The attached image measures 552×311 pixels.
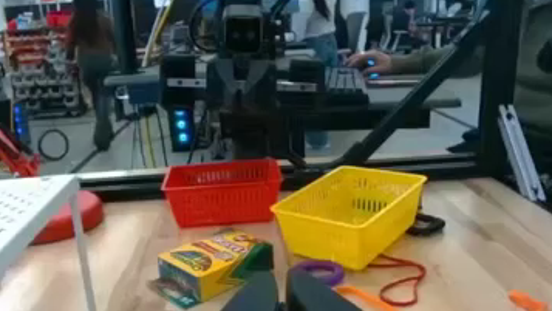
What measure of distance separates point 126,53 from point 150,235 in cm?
71.4

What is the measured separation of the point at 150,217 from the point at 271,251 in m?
0.238

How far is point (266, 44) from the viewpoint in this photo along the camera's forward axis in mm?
588

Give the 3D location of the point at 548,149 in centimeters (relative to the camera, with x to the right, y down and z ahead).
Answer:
(41.0, -0.7, 79.2)

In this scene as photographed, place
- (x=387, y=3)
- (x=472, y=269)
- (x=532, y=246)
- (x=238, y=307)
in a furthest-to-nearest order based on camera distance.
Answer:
(x=387, y=3), (x=532, y=246), (x=472, y=269), (x=238, y=307)

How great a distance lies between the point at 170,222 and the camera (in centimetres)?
65.8

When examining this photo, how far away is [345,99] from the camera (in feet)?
3.640

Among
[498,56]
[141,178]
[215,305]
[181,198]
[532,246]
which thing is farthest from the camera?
[141,178]

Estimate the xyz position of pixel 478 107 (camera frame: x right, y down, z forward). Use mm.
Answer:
(299, -69, 778)

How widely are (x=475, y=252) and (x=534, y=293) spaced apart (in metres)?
0.087

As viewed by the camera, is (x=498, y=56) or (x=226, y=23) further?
(x=498, y=56)

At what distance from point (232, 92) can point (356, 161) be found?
12.12 inches

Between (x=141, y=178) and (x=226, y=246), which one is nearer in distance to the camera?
(x=226, y=246)

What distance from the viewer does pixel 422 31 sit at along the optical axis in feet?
11.799

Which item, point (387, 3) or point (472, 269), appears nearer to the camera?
point (472, 269)

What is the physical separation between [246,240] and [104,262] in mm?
169

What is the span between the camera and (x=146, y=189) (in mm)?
754

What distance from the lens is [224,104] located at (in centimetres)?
53.2

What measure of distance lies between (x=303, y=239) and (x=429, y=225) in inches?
6.26

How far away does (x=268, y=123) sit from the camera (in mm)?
737

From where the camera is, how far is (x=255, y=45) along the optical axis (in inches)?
23.03

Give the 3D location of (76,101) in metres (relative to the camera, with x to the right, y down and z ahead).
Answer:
(-1.603, -0.433, 3.952)

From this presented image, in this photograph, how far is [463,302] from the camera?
439 mm
